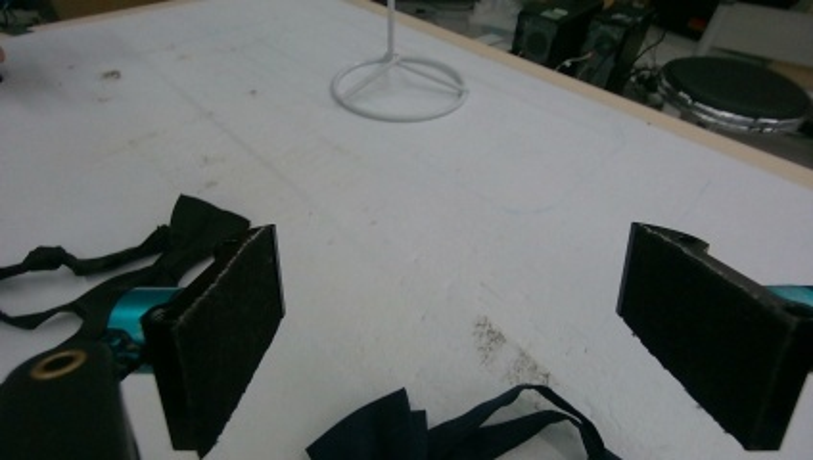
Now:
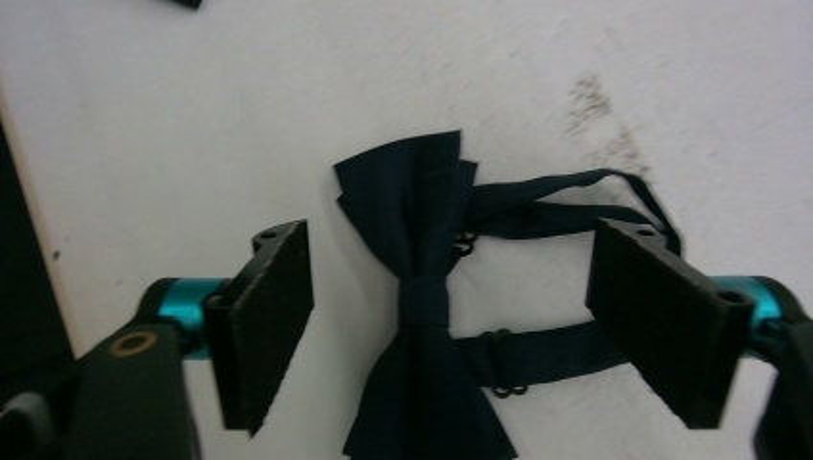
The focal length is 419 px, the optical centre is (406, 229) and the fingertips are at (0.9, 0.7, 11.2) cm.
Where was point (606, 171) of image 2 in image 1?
[520, 387]
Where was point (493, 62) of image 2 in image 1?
[411, 326]
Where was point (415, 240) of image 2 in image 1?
out of view
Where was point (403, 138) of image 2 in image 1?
[360, 408]
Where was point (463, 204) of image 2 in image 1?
[423, 449]
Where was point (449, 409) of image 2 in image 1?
out of view
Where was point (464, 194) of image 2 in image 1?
[422, 440]
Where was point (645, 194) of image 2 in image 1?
[554, 397]
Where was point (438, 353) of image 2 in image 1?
out of view
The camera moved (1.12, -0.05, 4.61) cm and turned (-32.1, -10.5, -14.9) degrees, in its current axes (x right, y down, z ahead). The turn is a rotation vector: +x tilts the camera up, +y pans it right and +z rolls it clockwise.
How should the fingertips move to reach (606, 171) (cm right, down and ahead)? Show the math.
Match in image 1: (520, 387)
Lens distortion: small
Corrected for the turn = (520, 387) rotated by (32.1, 10.5, 14.9) degrees = (583, 182)
Parallax in x = 583 − 606 = -23 px
Pixels from centre = 583 − 406 = 177 px
Depth = (focal length × move right − pixels from centre × move ahead) ÷ parallax = (419 × 1.12 − 177 × 4.61) ÷ (-23) = (469.28 − 815.97) ÷ (-23) = -346.69 ÷ (-23) = 15.1 cm
Right of the camera = (x − centre x) × depth ÷ focal length = (606 − 406) × 15.1 ÷ 419 = 7.2 cm
Down from the camera = (y − centre y) × depth ÷ focal length = (171 − 229) × 15.1 ÷ 419 = -2.1 cm
From the fingertips = (right, down, depth) − fingertips = (7.2, -2.1, 15.1) − (0.9, 0.7, 11.2) = (6.3, -2.8, 3.9) cm
Would the fingertips close on that exact spot? no
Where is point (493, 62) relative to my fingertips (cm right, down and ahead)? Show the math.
Match in image 1: (411, 326)
Lens distortion: small
Corrected for the turn = (411, 326) rotated by (32.1, 10.5, 14.9) degrees = (497, 95)
Parallax in y = 95 − 62 = 33 px
Pixels from centre = 95 − 229 = -134 px
Depth = (focal length × move down − pixels from centre × move ahead) ÷ parallax = (419 × (-0.05) − (-134) × 4.61) ÷ 33 = (-20.95 − (-617.74)) ÷ 33 = 596.79 ÷ 33 = 18.1 cm
Right of the camera = (x − centre x) × depth ÷ focal length = (493 − 406) × 18.1 ÷ 419 = 3.8 cm
Down from the camera = (y − centre y) × depth ÷ focal length = (62 − 229) × 18.1 ÷ 419 = -7.2 cm
From the fingertips = (right, down, depth) − fingertips = (3.8, -7.2, 18.1) − (0.9, 0.7, 11.2) = (2.9, -7.9, 6.9) cm
Would the fingertips close on that exact spot? no
